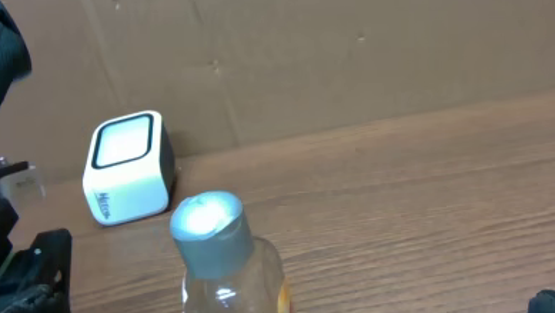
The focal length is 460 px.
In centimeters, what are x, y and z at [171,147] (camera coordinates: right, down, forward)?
(-13.8, -1.2, 62.1)

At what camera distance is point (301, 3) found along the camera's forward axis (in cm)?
56.9

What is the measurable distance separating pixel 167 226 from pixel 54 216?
0.634ft

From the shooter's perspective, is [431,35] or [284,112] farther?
[284,112]

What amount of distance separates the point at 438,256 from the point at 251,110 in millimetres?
354

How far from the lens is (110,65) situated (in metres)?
0.639

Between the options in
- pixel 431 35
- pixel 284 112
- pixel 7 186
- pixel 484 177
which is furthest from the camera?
pixel 284 112

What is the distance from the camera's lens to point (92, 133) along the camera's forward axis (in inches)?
27.34

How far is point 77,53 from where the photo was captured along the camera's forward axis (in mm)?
637

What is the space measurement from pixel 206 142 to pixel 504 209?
0.418 metres

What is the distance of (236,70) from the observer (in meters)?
0.620

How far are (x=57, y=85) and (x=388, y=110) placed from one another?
46.3cm

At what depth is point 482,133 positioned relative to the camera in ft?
1.714

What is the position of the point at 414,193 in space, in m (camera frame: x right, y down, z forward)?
(0.136, 0.037, 0.453)

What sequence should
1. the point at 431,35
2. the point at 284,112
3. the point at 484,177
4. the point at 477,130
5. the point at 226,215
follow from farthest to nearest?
the point at 284,112, the point at 431,35, the point at 477,130, the point at 484,177, the point at 226,215

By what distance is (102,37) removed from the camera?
622 millimetres

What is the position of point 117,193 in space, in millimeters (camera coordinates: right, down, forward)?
(-178, 41, 531)

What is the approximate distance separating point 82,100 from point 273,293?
556 mm

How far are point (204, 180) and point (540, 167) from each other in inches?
15.07

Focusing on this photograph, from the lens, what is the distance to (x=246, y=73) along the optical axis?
0.621 metres

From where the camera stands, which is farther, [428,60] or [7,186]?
[428,60]

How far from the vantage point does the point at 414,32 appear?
0.568m

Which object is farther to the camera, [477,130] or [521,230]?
[477,130]
